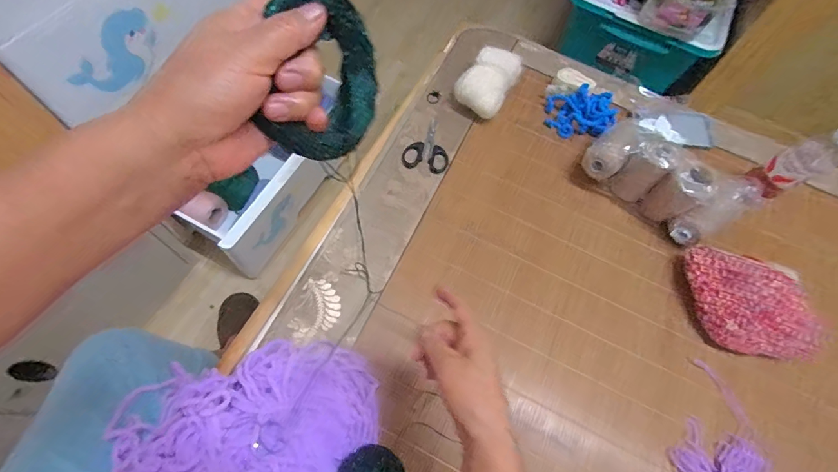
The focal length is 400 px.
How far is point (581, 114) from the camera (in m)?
0.693
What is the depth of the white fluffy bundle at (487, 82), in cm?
70.9
